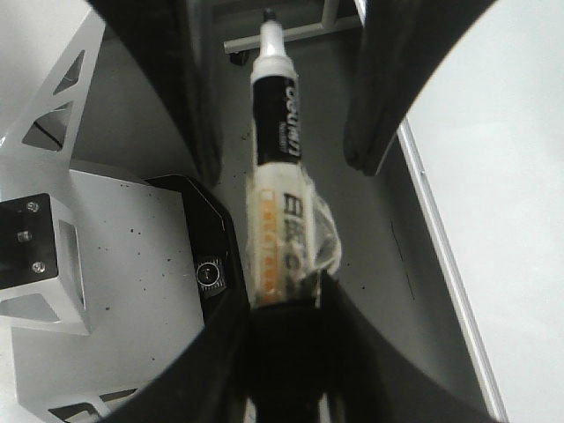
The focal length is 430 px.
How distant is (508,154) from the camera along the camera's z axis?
378 mm

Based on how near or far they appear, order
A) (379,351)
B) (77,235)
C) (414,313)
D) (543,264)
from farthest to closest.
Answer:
(414,313) → (77,235) → (543,264) → (379,351)

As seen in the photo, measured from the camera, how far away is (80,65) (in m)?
0.461

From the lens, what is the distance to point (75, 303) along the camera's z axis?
1.373 ft

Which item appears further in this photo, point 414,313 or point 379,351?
point 414,313

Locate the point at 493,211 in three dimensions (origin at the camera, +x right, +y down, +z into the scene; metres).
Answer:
(0.186, 0.008, 0.390)

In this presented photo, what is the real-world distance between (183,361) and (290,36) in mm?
1015

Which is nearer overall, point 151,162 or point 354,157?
point 354,157

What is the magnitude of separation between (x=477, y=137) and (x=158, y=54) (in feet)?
1.228

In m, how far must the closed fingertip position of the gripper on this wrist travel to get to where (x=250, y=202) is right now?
0.037

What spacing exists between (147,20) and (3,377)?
44.7 cm

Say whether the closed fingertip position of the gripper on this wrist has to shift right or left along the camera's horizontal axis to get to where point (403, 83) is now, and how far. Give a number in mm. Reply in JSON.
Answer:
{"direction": "right", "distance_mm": 27}

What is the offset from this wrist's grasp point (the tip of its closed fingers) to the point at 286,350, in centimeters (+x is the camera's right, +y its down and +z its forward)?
(0.0, 0.3, -1.6)

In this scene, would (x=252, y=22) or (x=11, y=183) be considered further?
(x=252, y=22)

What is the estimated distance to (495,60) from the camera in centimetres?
38.3

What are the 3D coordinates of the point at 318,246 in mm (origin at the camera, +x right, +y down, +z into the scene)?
(10, 13, 129)

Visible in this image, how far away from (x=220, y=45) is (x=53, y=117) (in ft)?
2.037

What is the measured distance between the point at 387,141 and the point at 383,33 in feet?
0.101

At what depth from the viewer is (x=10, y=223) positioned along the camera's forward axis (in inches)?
13.49

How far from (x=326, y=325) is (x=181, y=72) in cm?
6.3

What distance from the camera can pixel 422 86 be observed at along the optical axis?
0.104 m

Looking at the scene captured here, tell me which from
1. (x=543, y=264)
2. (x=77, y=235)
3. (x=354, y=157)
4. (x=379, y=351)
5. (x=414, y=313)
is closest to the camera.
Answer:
(x=379, y=351)

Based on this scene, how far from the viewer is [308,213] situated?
0.128 metres

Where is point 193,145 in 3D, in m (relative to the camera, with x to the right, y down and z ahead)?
(-0.024, -0.015, 0.113)

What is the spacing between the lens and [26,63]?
1.341 feet

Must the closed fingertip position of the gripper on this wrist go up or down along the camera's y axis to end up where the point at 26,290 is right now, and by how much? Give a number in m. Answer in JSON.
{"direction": "down", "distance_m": 0.039}

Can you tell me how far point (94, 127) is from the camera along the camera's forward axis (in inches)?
40.38
